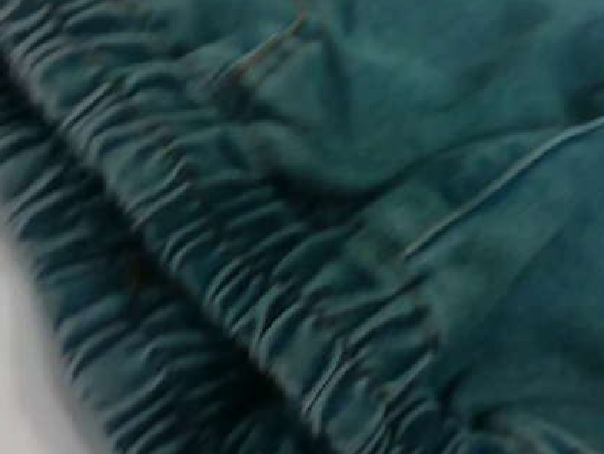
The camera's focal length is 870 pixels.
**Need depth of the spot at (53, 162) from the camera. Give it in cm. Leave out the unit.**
21.8

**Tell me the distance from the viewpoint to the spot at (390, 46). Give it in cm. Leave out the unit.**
26.9

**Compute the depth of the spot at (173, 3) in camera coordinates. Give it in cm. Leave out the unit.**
24.2

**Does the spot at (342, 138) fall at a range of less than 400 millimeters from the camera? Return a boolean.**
True

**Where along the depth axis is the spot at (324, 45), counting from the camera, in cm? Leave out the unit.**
25.5

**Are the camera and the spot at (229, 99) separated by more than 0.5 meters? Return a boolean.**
False

